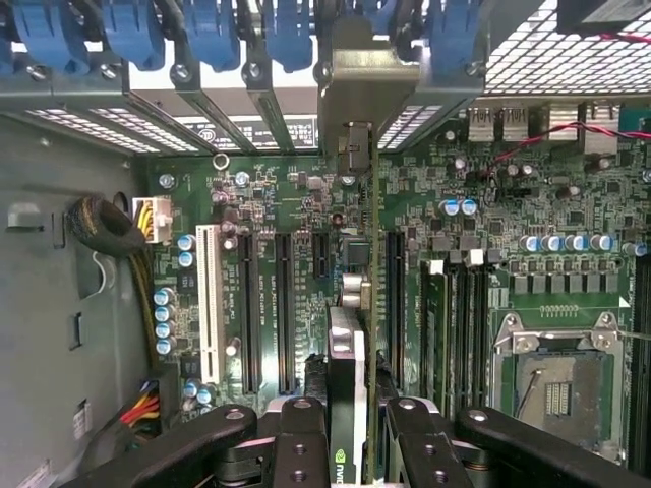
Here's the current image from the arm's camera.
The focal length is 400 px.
The depth of the green motherboard at pixel x=459, y=234 is 22cm.
Along the camera's viewing axis, the gpu at pixel x=351, y=376 is 12cm out.
The vector from the gpu at pixel x=351, y=376 to the green motherboard at pixel x=459, y=234 has a length of 13cm.
Seen from the camera, the point at x=287, y=387 lies at a depth of 23cm.
The point at x=392, y=424 and the point at x=345, y=361 are 3cm apart.
The point at x=192, y=452 appears at a camera distance of 8cm.
